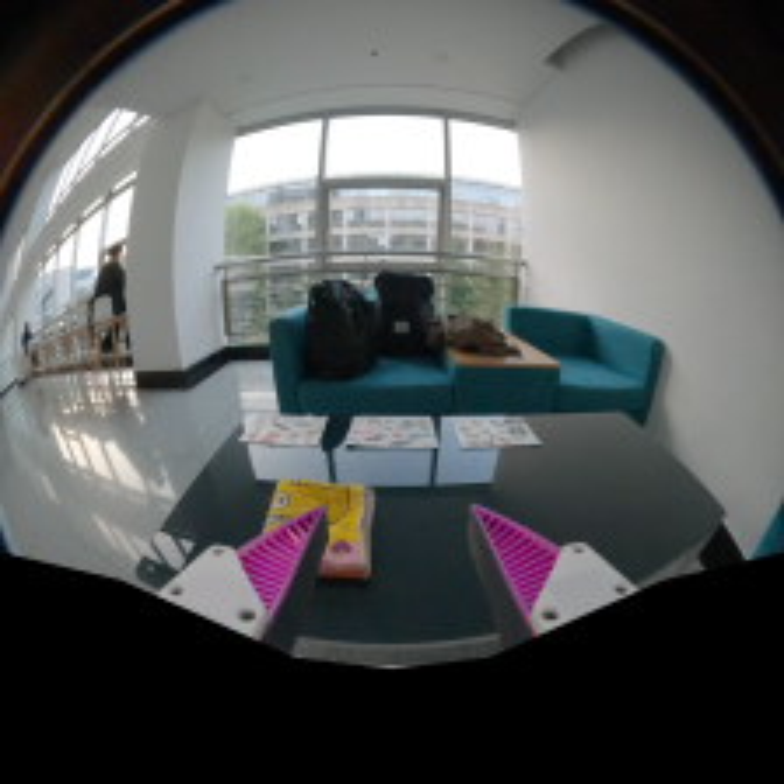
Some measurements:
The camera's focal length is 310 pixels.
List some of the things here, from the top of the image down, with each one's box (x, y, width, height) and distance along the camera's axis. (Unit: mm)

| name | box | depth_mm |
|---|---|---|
| black backpack | [374, 273, 60, 84] | 1474 |
| black backpack | [304, 280, 74, 102] | 1118 |
| teal sofa | [504, 304, 161, 120] | 1427 |
| teal sofa | [270, 304, 182, 112] | 1139 |
| brown bag | [444, 312, 74, 45] | 1186 |
| wooden side table | [444, 332, 116, 81] | 1120 |
| printed paper sheet | [238, 413, 91, 35] | 745 |
| printed paper sheet | [346, 416, 92, 32] | 743 |
| printed paper sheet | [455, 416, 87, 32] | 743 |
| yellow and pink package | [262, 480, 112, 98] | 460 |

